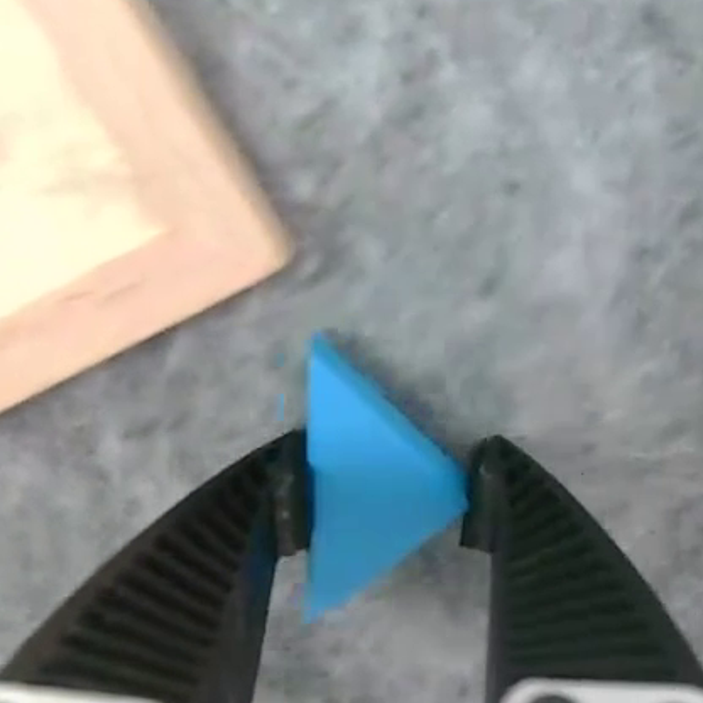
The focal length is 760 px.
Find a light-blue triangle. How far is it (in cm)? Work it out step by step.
Position in the image: (362, 472)
Edge pixels: (310, 477), (465, 479)
Apparent size = √((465 − 310)² + (479 − 477)²) = 155 px
Actual size ≈ 2.3 cm
Distance from the camera = focal length × actual size ÷ apparent size = 760 × 2.3 ÷ 155 = 11.3 cm
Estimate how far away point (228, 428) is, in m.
0.117
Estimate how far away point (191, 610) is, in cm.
8.8
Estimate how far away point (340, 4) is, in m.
0.092
